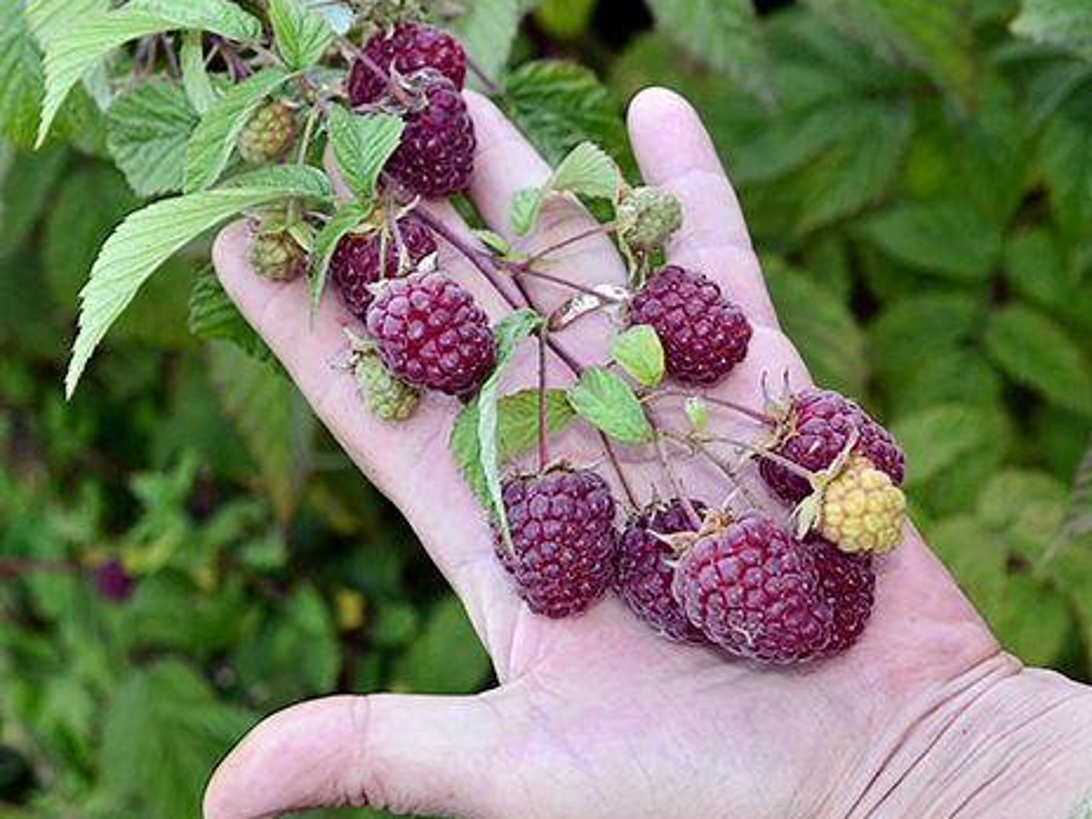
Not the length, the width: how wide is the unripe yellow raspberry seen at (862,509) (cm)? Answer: 1.5 cm
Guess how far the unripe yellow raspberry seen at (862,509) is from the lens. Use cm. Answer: 26.2 cm
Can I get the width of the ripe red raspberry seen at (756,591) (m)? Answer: 0.020 m
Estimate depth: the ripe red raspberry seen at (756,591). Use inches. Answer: 10.0 in
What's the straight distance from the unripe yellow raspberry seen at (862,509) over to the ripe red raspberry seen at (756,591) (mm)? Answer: 22 mm
